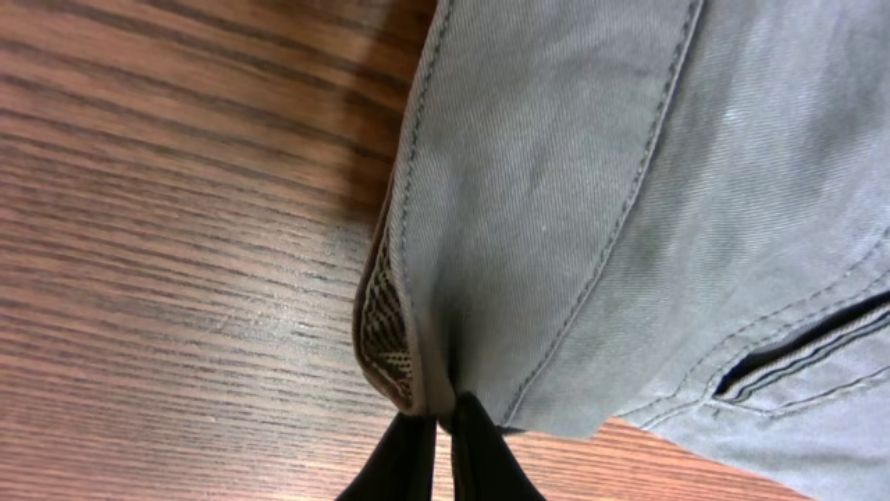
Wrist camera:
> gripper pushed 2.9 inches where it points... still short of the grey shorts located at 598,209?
No.
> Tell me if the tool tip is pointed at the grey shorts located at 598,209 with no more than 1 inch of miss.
No.
